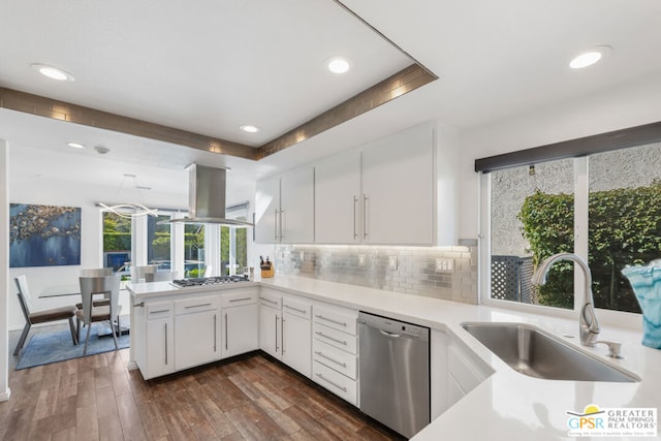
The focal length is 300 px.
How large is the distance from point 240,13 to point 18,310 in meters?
6.12

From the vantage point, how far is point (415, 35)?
1.30m

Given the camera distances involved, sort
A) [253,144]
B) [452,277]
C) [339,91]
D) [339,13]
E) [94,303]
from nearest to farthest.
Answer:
[339,13] < [339,91] < [452,277] < [253,144] < [94,303]

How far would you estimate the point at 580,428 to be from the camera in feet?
2.58

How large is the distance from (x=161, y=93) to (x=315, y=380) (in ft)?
8.60

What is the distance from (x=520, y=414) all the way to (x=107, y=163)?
4824mm

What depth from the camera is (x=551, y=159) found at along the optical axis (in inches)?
78.0

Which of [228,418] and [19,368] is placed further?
[19,368]

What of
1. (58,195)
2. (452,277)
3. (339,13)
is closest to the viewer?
(339,13)

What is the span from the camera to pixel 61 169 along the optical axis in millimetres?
4312

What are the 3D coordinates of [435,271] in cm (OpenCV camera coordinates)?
(89, 43, 252)

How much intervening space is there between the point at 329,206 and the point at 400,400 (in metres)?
1.78

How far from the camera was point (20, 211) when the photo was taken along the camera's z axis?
4.77 m

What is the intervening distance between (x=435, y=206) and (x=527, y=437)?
1575 millimetres

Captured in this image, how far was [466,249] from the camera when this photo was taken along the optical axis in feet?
7.76

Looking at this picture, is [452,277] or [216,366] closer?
[452,277]

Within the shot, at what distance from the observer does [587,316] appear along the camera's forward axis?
4.77 feet

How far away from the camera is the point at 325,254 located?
359 centimetres

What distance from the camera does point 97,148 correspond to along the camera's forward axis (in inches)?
109

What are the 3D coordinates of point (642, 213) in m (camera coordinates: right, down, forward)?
(1.81, -0.04, 1.71)

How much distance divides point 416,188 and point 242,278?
242 centimetres

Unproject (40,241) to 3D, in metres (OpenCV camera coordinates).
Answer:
(-4.80, 0.34, 4.90)

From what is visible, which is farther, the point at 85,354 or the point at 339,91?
the point at 85,354
